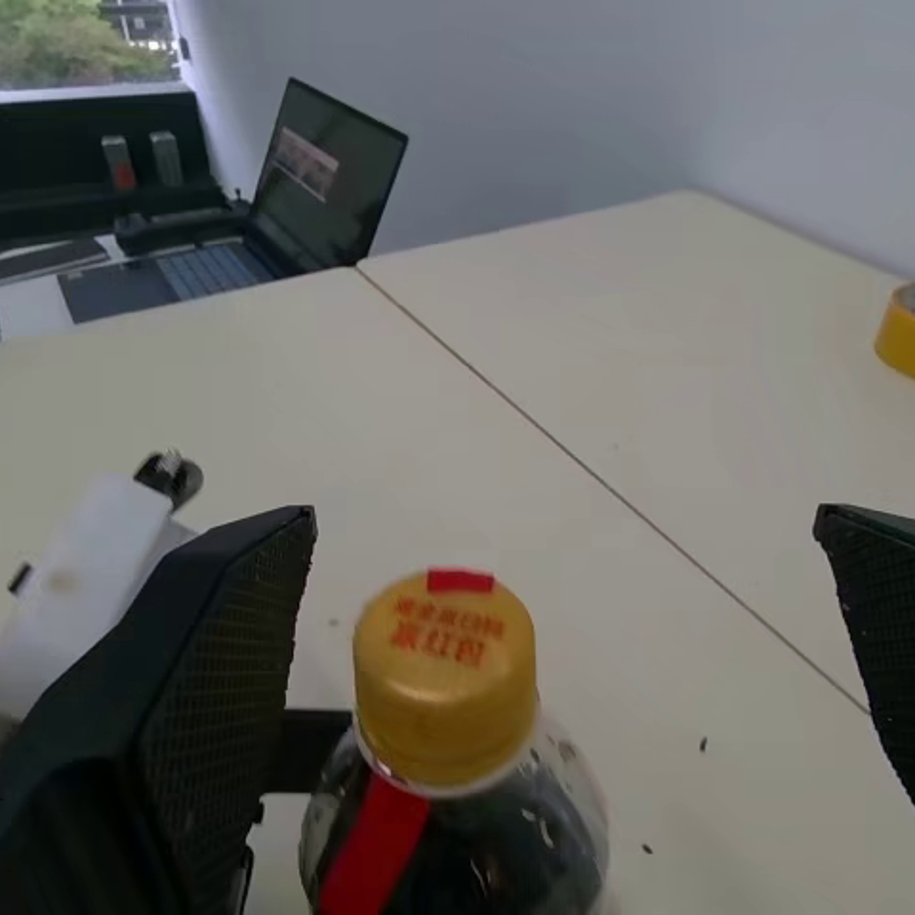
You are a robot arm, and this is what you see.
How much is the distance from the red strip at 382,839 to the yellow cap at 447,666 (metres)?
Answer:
I get 0.036 m.
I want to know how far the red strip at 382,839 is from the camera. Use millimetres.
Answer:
The red strip at 382,839 sits about 121 mm away.
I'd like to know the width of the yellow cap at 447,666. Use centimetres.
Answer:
About 2.6 cm, judging by the image.
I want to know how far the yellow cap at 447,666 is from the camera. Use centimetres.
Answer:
The yellow cap at 447,666 sits about 10.8 cm away.
